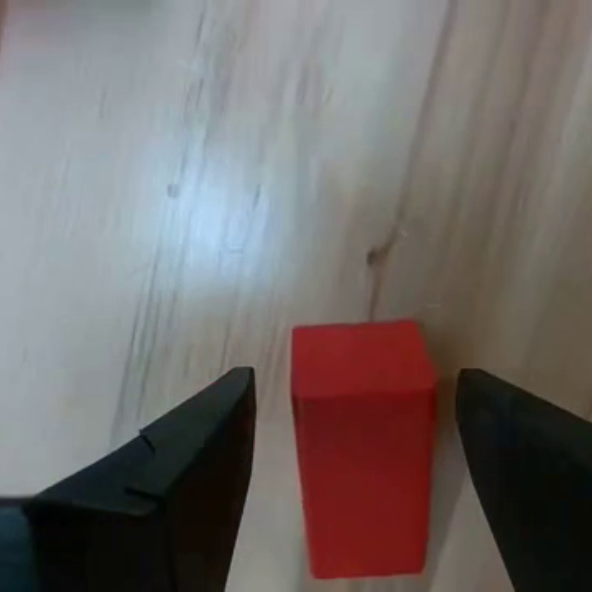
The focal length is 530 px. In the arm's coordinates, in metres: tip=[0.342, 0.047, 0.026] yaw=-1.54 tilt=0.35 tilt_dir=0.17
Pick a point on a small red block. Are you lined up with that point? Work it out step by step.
Small red block: at (359, 431)
Where the gripper would land: (362, 393)
Offset right in the picture ≈ 0.000 m
Offset up in the picture ≈ -0.008 m
Picture right, in the arm's axes = (cos(yaw), sin(yaw)) = (cos(-1.54), sin(-1.54)) = (0.031, -1.000)
Picture up, in the arm's axes = (-sin(yaw), cos(yaw)) = (1.000, 0.031)
Move = offset right × picture right + offset up × picture up = 0.000 × (0.031, -1.000) + (-0.008) × (1.000, 0.031) = (-0.008, 0.000) m
New position = tip + move = (0.342, 0.047) + (-0.008, 0.000) = (0.334, 0.047) m
Length of the move = √((-0.008)² + 0.000²) = 0.008 m
Lined up (within 0.02 m)? 0.008 < 0.02, so yes
